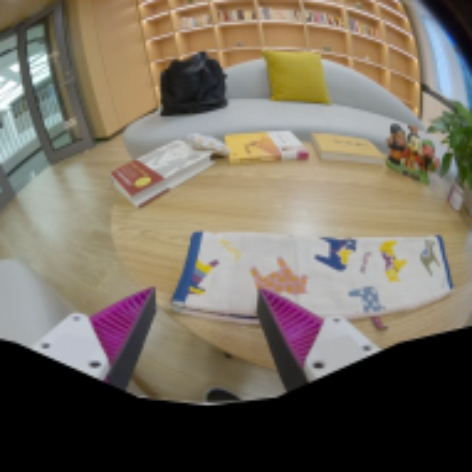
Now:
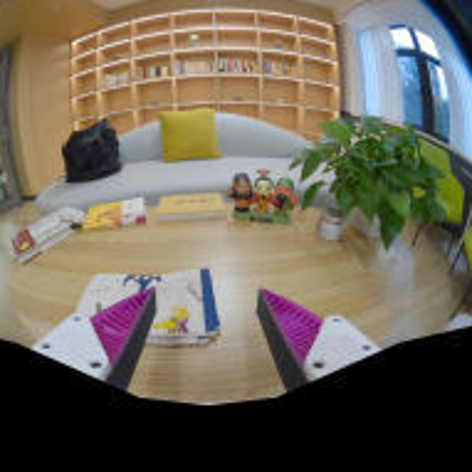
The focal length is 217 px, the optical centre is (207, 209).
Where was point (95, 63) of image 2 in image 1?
[168, 6]
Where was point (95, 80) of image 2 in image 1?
[170, 22]
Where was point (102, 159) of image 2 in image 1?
[208, 91]
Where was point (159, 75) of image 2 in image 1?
[243, 18]
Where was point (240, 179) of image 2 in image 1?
[397, 130]
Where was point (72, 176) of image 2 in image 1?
[170, 109]
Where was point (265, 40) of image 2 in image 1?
[346, 0]
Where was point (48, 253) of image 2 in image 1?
[180, 191]
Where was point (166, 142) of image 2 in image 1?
[275, 80]
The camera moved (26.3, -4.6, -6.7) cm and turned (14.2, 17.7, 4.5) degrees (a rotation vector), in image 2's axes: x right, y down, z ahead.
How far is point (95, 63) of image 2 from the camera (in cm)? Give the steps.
Same point in image 1: (168, 6)
Lens distortion: too large to triangulate
Depth by eye ≈ 222.2 cm
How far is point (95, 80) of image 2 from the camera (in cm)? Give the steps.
Same point in image 1: (170, 22)
Lens distortion: too large to triangulate
Depth by eye ≈ 249.7 cm
